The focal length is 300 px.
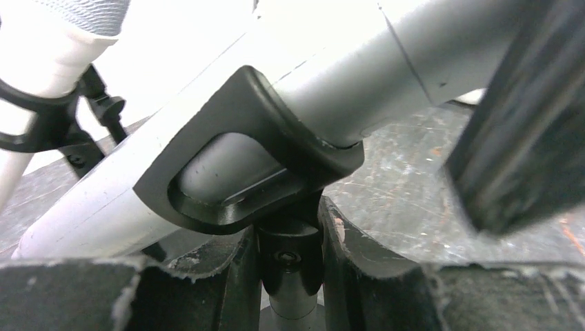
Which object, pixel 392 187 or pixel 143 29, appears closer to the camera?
pixel 392 187

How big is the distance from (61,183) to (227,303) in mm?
476

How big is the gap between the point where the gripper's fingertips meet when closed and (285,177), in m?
0.087

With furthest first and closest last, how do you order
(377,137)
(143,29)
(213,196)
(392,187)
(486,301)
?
(143,29) → (377,137) → (392,187) → (213,196) → (486,301)

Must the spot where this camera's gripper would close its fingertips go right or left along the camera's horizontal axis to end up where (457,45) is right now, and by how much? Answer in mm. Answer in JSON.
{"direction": "right", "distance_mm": 26}

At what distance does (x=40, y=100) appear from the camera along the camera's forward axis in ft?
0.526

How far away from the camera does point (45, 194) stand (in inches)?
15.84

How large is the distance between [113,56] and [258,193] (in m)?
0.546

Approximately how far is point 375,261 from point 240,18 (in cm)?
66.9

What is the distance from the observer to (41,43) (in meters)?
0.140

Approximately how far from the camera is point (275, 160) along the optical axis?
6.1cm

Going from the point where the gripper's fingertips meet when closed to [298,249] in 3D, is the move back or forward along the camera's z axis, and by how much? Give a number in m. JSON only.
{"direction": "back", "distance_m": 0.051}

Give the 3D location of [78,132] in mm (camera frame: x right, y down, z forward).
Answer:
(-142, -22, 191)

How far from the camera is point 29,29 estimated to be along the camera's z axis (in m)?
0.136

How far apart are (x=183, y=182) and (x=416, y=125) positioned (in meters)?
0.443

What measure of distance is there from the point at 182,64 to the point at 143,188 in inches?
22.96

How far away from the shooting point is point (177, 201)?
0.229ft

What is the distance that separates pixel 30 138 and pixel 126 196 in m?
0.153

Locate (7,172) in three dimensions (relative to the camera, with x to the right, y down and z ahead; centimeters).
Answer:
(-18.6, 0.4, 19.0)

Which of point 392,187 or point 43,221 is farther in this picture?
point 392,187

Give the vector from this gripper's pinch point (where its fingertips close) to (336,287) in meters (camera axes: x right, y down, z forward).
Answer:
(0.013, 0.015, -0.066)

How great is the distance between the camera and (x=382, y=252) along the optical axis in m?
0.080

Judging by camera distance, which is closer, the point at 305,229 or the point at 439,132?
the point at 305,229

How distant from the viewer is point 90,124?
19.58 inches

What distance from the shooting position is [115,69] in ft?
1.636

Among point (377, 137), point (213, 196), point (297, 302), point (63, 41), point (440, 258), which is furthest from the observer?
point (377, 137)

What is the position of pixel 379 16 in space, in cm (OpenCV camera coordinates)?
(1.2, -2.3, 4.5)
